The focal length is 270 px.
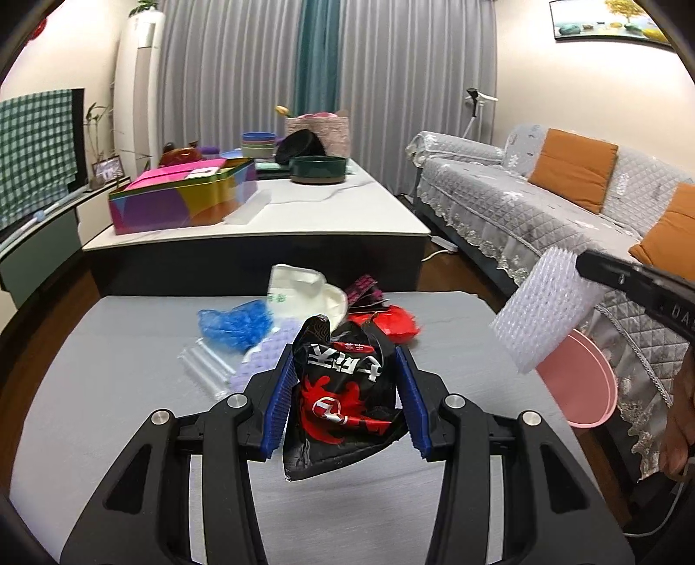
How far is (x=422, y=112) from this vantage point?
1.818 metres

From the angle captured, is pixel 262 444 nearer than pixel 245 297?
Yes

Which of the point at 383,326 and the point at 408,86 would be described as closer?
the point at 383,326

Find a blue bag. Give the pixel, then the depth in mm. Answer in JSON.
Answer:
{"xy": [235, 324], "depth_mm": 291}

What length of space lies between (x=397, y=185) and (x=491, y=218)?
4.513 ft

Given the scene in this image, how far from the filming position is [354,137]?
1.909 metres

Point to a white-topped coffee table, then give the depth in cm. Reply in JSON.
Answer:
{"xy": [261, 222], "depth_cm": 36.1}

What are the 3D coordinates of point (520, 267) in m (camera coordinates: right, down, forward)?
(0.574, -0.053, 0.757)

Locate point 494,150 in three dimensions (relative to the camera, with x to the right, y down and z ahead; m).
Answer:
(1.054, -0.962, 1.549)

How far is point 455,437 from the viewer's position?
0.062 metres

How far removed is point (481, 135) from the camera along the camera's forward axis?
1.868 meters

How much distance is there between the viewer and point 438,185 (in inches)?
53.02

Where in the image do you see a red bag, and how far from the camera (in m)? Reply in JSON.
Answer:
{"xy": [391, 324], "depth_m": 0.296}

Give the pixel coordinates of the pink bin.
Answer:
[578,383]

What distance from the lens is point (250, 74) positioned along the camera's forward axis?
148.0 centimetres

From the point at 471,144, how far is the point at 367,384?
193.5 centimetres

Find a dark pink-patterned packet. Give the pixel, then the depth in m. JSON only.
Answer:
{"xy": [365, 291], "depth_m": 0.339}

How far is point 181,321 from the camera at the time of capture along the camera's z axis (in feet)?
1.034

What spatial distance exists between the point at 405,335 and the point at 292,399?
21.3 cm

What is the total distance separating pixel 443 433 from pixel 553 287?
0.508 feet

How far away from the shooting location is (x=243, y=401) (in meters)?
0.074

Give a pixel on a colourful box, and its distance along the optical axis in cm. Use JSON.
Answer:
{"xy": [183, 200], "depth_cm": 32.3}

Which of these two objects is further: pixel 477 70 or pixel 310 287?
pixel 477 70
